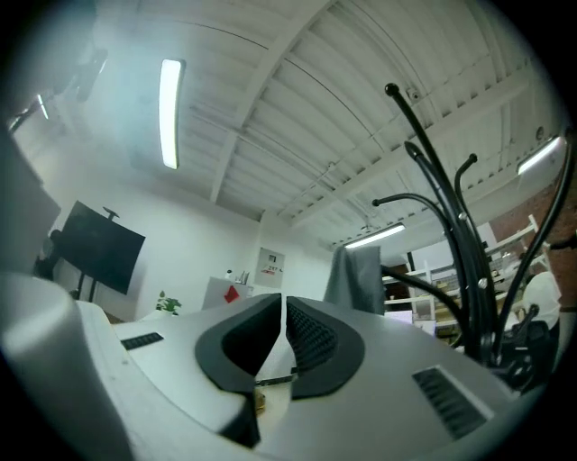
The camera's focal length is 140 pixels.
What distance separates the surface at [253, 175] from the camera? 1.753 m.
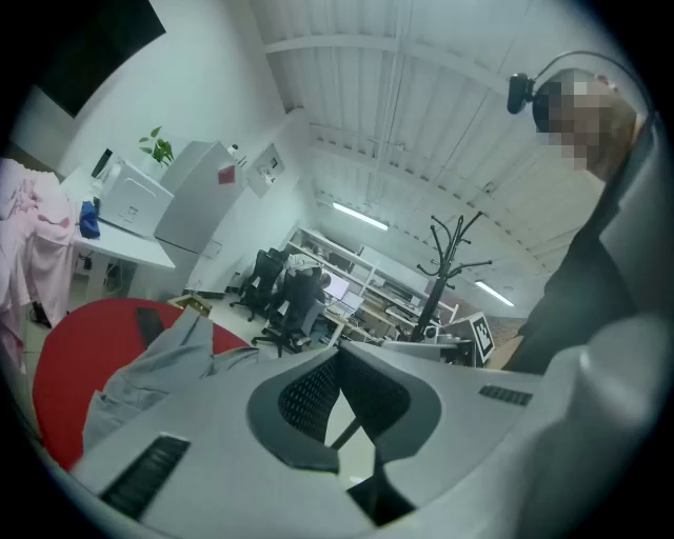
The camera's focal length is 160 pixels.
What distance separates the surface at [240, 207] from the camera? 1.663 m.
